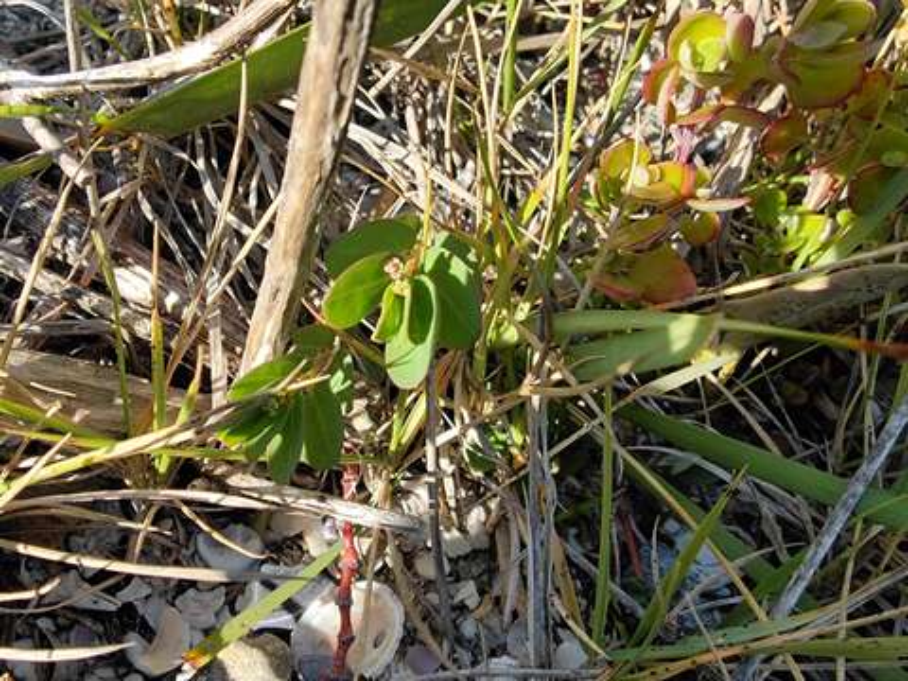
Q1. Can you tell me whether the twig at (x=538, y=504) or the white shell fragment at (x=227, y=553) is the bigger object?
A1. the twig

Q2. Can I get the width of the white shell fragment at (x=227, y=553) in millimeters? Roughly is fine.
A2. about 9 mm

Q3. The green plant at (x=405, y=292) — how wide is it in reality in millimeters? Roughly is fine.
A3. about 31 mm

